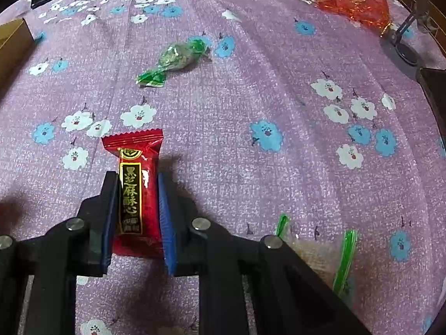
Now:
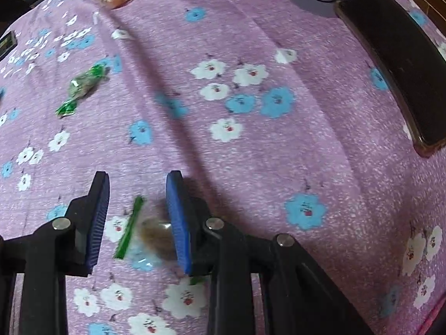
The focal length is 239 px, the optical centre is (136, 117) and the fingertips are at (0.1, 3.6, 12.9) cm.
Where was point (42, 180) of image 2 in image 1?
[110, 163]
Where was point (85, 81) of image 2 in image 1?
[187, 52]
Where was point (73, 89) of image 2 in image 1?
[171, 57]
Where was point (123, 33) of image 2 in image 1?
[236, 16]
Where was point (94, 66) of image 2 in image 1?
[193, 40]
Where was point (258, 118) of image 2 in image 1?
[374, 153]
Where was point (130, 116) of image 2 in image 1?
[249, 111]
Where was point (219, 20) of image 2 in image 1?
[328, 43]
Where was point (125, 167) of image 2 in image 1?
[248, 173]
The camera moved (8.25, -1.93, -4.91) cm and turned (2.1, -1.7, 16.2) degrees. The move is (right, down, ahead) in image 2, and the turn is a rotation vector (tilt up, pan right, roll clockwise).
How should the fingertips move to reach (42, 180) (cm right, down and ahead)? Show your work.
Same point in image 1: (110, 163)
Lens distortion: too large to triangulate
Estimated depth ~ 20.1 cm
Right of the camera ~ -8.5 cm
Down from the camera ~ 5.8 cm
Offset = (right, down, depth) - fingertips = (-8.5, 5.8, 20.1) - (0.1, 3.6, 12.9) = (-8.6, 2.2, 7.2) cm
Is that point where the fingertips would close? no
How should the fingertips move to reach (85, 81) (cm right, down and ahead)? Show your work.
Same point in image 1: (187, 52)
Lens distortion: small
Corrected for the turn = (187, 52) rotated by (-2.1, 1.7, -16.2) degrees = (175, 48)
Shift in x = 175 - 85 = 90 px
Pixels from centre = 175 - 136 = 39 px
Depth = (focal length * move right - pixels from centre * move ahead) / shift = (239 * 8.25 - 39 * (-4.91)) / 90 = (1971.75 - (-191.49)) / 90 = 2163.24 / 90 = 24.0 cm
Right of the camera = (x - centre x) * depth / focal length = (85 - 136) * 24.0 / 239 = -5.1 cm
Down from the camera = (y - centre y) * depth / focal length = (81 - 117) * 24.0 / 239 = -3.6 cm
Offset = (right, down, depth) - fingertips = (-5.1, -3.6, 24.0) - (0.1, 3.6, 12.9) = (-5.2, -7.2, 11.1) cm
Is that point where the fingertips would close? no
